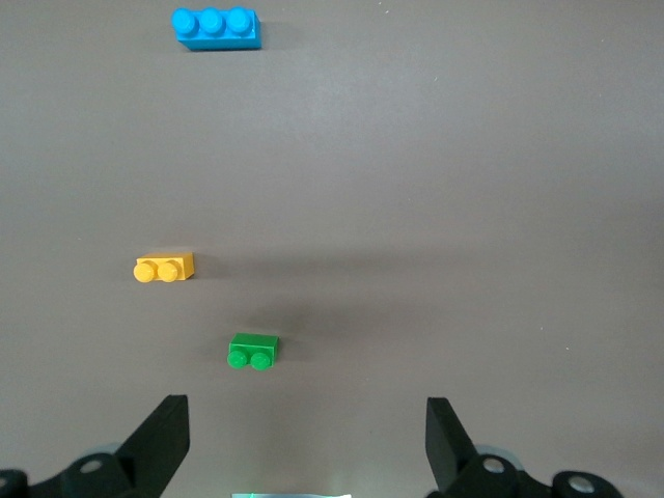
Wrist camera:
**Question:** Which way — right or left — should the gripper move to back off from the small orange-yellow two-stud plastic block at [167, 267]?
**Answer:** Right.

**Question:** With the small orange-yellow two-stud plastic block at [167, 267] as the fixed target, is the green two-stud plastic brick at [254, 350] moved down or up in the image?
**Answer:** Up.

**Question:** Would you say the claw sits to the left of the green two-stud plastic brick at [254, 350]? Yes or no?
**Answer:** No.

